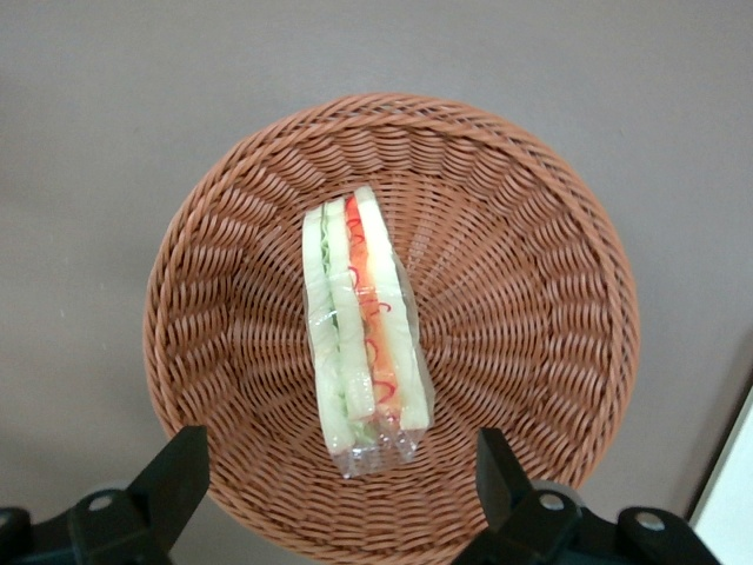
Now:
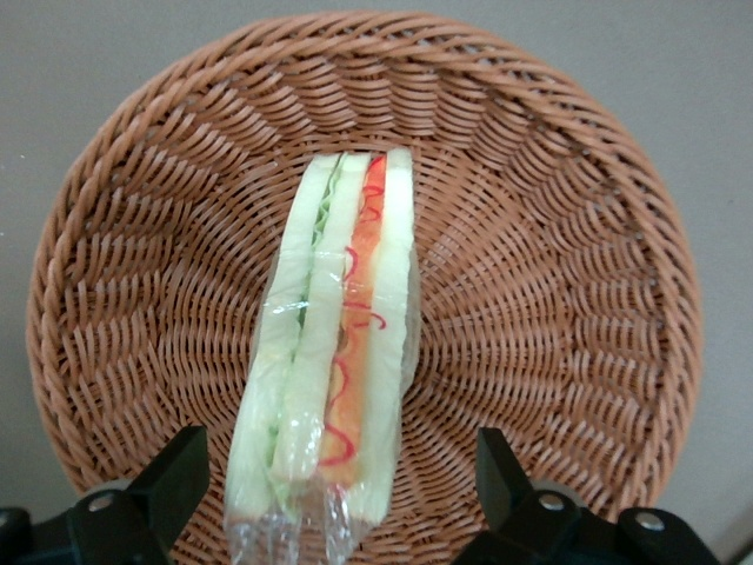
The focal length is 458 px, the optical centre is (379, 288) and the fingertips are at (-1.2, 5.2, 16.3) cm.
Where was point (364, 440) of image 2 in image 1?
[400, 380]
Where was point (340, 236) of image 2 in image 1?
[342, 260]
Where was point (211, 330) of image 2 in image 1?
[274, 362]
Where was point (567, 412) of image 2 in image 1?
[544, 384]
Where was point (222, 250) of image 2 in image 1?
[263, 301]
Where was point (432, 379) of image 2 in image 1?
[443, 361]
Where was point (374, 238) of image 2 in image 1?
[364, 254]
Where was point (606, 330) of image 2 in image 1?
[573, 315]
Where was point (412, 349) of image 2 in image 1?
[413, 317]
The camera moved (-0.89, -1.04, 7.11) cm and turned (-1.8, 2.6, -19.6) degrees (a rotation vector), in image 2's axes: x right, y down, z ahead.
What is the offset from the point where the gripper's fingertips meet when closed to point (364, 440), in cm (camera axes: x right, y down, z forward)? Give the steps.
In image 1: (400, 380)
Lens distortion: small
Without the rotation = (400, 380) rotated by (1.8, -2.6, 19.6) degrees = (350, 364)
Shift in y = 364 - 440 = -76 px
Pixels from centre = 364 - 288 = 76 px
Depth = (focal length · move down - pixels from centre · move ahead) / shift = (458 · (-1.04) - 76 · 7.11) / (-76) = (-476.32 - 540.36) / (-76) = -1016.68 / (-76) = 13.4 cm
Right of the camera = (x - centre x) · depth / focal length = (364 - 379) · 13.4 / 458 = -0.4 cm
Down from the camera = (y - centre y) · depth / focal length = (440 - 288) · 13.4 / 458 = 4.4 cm
From the fingertips = (right, down, depth) - fingertips = (-0.4, 4.4, 13.4) - (-1.2, 5.2, 16.3) = (0.8, -0.8, -2.9) cm
Is that point where the fingertips would close? maybe
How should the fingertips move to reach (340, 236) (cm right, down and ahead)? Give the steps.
In image 1: (342, 260)
Lens distortion: small
Without the rotation = (342, 260) rotated by (1.8, -2.6, 19.6) degrees = (335, 231)
Shift in x = 335 - 340 = -5 px, too small to triangulate
Estimated depth ≈ 16.0 cm
Right of the camera = (x - centre x) · depth / focal length = (340 - 379) · 16.0 / 458 = -1.4 cm
Down from the camera = (y - centre y) · depth / focal length = (236 - 288) · 16.0 / 458 = -1.8 cm
From the fingertips = (right, down, depth) - fingertips = (-1.4, -1.8, 16.0) - (-1.2, 5.2, 16.3) = (-0.2, -7.0, -0.3) cm
Is that point where the fingertips would close? no
